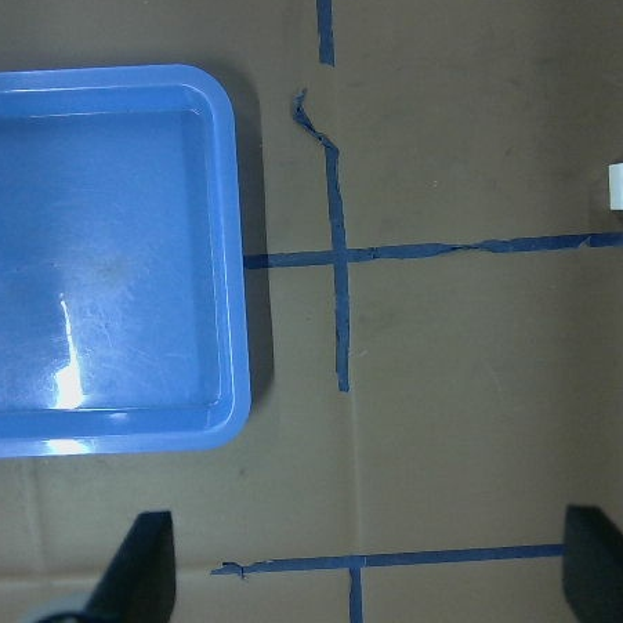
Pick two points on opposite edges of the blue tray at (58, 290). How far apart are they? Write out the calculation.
Real span ≈ 26.5 cm
Opposite edges: (48, 71), (62, 454)
Span in pixels = √((62 - 48)² + (454 - 71)²) = 383 px
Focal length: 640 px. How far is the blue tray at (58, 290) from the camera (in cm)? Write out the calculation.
Depth = focal length · real span / span in pixels = 640 · 26.5 / 383 = 44.3 cm
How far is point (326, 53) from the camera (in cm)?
44.4
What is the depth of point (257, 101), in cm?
44.9
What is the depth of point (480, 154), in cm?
45.4
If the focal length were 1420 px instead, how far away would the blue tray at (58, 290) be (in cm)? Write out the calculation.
Depth = focal length · real span / span in pixels = 1420 · 26.5 / 383 = 98.3 cm
